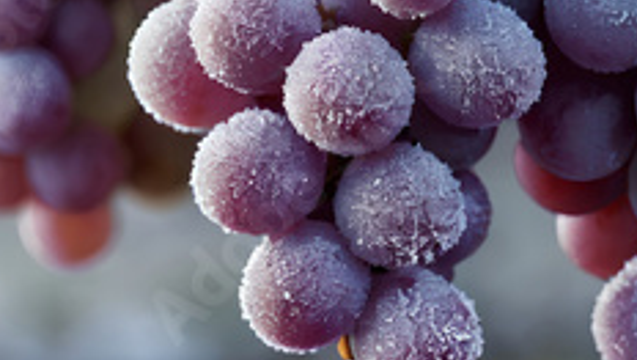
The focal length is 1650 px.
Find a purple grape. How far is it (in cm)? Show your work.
Position in the image: (256, 174)
Endpoints: (193, 166), (322, 182)
Size in pixels = sqrt((322 - 193)^2 + (182 - 166)^2) = 130 px
Real size: about 1.7 cm
Distance = focal length * real size / size in pixels = 1650 * 1.7 / 130 = 21.6 cm
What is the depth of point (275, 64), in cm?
21.3
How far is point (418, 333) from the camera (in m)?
0.212
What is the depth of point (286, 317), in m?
0.212
